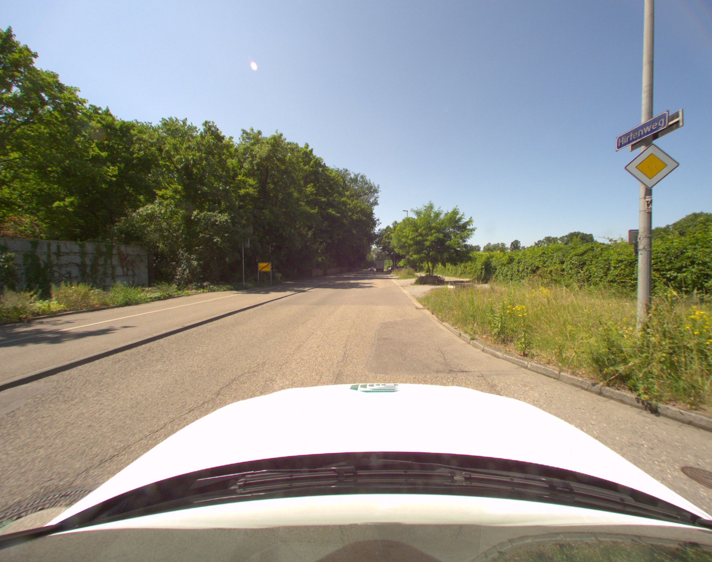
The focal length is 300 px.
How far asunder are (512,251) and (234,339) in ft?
61.4

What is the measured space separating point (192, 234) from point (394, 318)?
1605 cm

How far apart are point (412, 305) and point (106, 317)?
9.81 meters

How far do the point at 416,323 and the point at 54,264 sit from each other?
16.8 metres

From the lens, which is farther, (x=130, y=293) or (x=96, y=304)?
(x=130, y=293)

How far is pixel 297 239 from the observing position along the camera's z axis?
26606mm

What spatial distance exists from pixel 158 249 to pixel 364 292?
13.8m

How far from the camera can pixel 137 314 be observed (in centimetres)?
911

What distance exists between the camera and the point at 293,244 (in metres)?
27.6

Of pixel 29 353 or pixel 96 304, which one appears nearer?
pixel 29 353

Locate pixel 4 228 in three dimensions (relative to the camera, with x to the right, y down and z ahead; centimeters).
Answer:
(-2158, -323, 1941)

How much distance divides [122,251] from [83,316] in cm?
1031

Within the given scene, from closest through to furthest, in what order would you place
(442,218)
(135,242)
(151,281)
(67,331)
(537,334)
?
1. (537,334)
2. (67,331)
3. (135,242)
4. (151,281)
5. (442,218)

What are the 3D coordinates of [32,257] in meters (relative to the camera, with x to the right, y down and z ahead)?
(-14.00, -1.02, 13.67)

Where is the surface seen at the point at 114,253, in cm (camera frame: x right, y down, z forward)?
(-1299, -150, 1681)

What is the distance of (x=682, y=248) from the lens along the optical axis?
827 centimetres

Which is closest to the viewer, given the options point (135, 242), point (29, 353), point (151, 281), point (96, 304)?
point (29, 353)

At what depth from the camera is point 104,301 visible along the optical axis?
10.9 meters

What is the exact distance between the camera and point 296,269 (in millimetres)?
35176

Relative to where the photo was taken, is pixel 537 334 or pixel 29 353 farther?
pixel 29 353

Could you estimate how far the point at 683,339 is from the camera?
322 cm

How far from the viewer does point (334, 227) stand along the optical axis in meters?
39.8

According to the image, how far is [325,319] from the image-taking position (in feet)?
28.8
